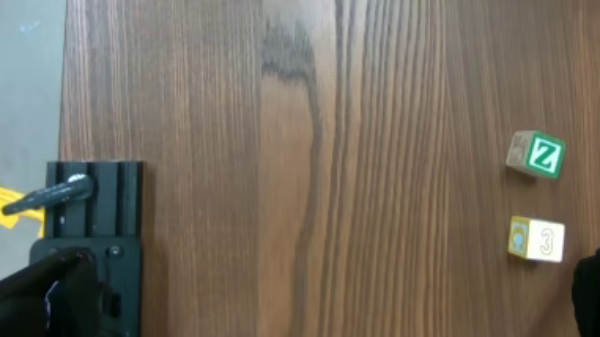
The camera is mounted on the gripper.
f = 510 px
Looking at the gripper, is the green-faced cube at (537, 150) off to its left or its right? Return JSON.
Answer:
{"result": "right"}
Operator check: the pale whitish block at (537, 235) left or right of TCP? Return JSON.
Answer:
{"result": "right"}
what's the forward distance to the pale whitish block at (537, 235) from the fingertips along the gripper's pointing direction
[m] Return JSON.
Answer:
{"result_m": 0.234}
